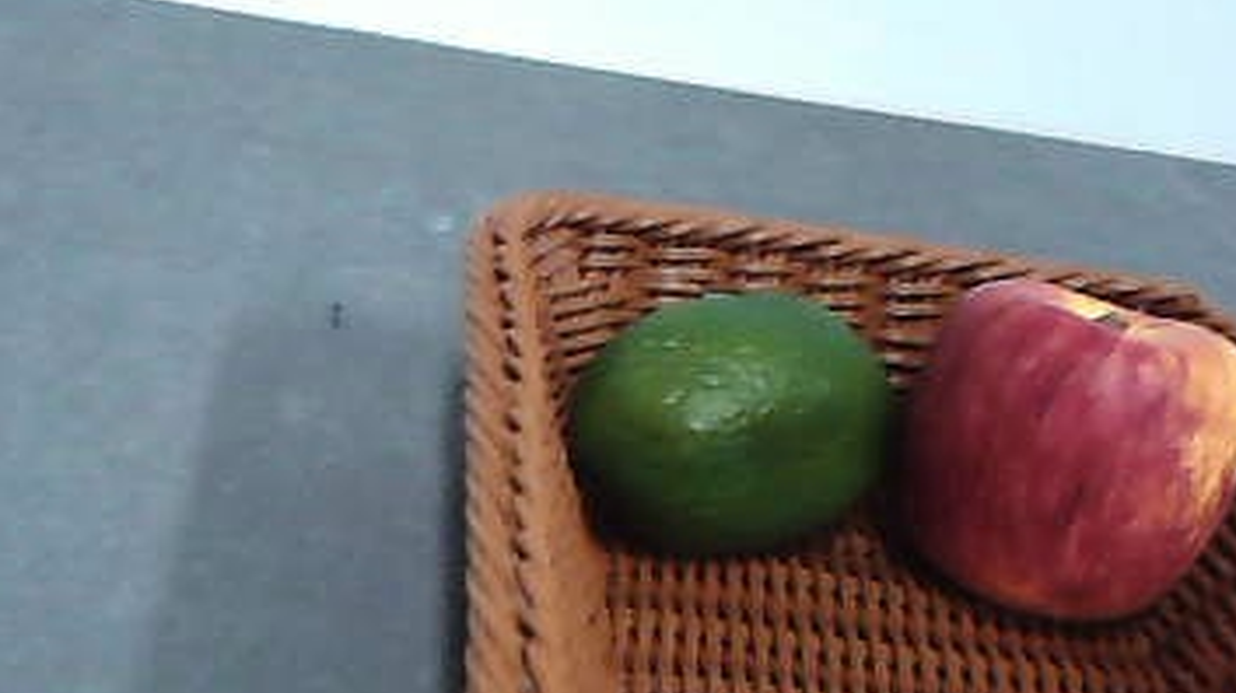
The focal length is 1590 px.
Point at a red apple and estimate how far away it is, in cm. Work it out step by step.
Position in the image: (1080, 428)
Edge pixels: (1026, 611), (1113, 304)
Size in the image = sqrt((1113 - 1026)^2 + (611 - 304)^2) = 319 px
True size ≈ 6.8 cm
Distance = focal length * true size / size in the image = 1590 * 6.8 / 319 = 33.9 cm
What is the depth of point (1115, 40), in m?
0.712
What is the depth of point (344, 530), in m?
0.374
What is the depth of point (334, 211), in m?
0.537
